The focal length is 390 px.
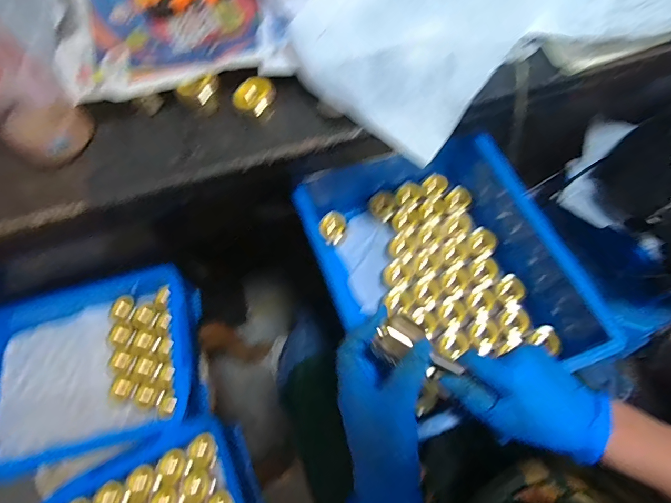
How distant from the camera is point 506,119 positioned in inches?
19.57

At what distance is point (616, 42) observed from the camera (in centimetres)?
44.6

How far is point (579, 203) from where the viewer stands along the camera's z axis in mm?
581

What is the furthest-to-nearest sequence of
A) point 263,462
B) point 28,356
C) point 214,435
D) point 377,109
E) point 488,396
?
point 263,462 → point 28,356 → point 214,435 → point 377,109 → point 488,396

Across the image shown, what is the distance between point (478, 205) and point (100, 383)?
663 millimetres

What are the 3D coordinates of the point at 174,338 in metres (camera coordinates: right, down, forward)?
(-0.233, 0.126, 0.587)

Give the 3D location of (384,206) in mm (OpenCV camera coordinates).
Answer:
(76, -68, 583)

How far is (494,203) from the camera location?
0.55 meters

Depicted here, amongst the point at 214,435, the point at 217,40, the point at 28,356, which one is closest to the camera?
the point at 217,40

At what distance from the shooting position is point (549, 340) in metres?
0.47

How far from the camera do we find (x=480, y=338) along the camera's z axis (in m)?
0.49

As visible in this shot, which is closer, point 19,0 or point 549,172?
point 19,0

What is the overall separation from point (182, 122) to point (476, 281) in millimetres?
415

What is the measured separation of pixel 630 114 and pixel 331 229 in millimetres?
515

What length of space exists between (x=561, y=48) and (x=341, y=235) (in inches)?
14.31

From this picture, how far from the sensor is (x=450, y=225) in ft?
1.86

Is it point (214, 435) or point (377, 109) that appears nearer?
point (377, 109)

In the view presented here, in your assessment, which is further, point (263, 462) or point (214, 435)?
point (263, 462)

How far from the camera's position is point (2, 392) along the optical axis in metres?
0.64

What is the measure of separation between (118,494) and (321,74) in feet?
1.90

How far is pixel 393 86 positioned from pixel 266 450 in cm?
92.4

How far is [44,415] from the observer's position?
0.63m

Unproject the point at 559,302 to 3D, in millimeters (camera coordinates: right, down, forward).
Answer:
(289, 66, 489)
